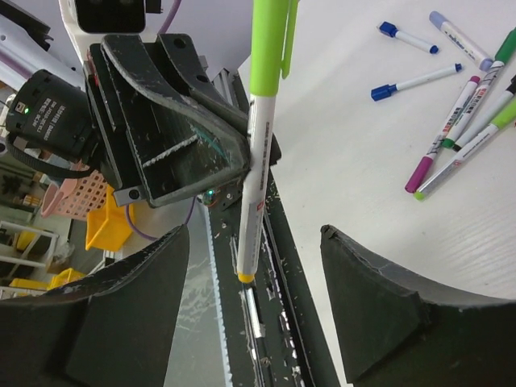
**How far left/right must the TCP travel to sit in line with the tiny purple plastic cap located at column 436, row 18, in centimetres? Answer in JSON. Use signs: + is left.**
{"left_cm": -22.7}

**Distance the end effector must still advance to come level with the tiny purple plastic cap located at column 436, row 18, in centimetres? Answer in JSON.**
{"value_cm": 33.5}

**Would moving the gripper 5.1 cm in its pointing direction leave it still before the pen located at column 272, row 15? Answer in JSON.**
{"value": false}

